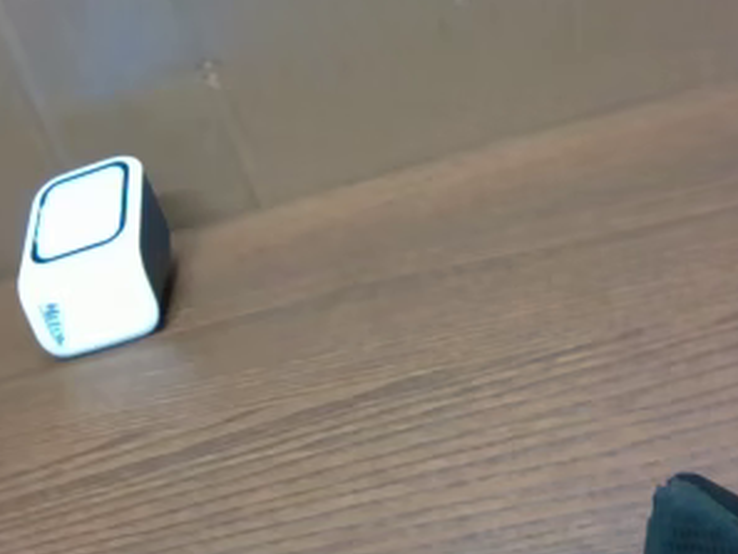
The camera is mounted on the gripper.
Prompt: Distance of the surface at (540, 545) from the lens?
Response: approximately 31.3 cm

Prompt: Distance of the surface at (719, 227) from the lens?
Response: approximately 44.7 cm

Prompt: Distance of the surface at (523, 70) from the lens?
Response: approximately 58.6 cm

